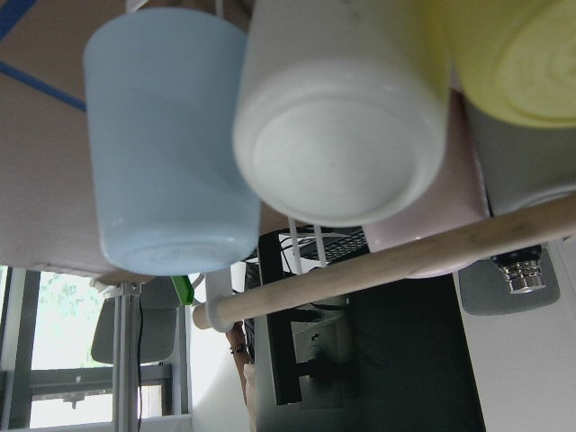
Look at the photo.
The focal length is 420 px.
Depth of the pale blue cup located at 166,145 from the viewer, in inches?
5.3
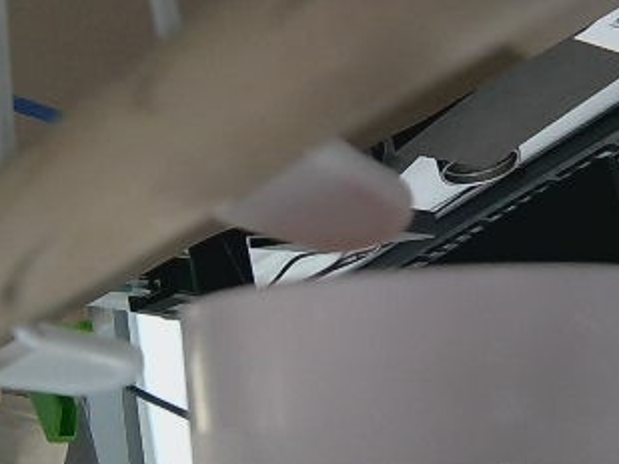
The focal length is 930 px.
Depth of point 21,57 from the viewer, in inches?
13.4
